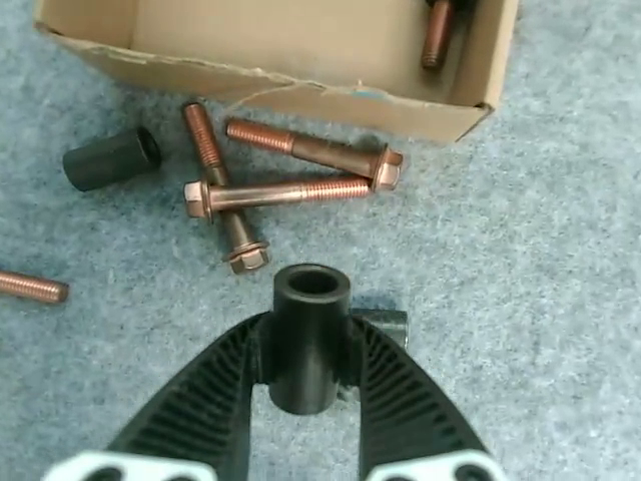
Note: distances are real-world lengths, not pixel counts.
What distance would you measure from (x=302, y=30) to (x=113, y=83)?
0.087 metres

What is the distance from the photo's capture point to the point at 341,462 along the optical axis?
0.647 feet

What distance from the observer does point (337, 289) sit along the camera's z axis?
0.365 feet

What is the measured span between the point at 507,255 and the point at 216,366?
0.462ft

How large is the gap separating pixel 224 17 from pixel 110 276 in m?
0.124

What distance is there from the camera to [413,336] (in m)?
0.196

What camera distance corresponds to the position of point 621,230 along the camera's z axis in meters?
0.194

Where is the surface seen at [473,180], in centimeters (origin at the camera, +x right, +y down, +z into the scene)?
(6.1, -2.6, 19.6)

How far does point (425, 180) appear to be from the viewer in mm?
197

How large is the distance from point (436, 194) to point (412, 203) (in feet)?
0.036

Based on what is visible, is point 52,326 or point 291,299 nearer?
point 291,299

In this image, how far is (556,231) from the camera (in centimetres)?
19.5

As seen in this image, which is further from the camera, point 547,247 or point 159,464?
point 547,247

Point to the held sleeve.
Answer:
(311, 291)

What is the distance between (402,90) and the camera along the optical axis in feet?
0.643

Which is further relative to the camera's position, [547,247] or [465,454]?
[547,247]

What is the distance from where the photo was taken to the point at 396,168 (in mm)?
184

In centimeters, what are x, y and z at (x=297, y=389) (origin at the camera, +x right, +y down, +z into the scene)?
(-0.9, 3.7, 11.4)
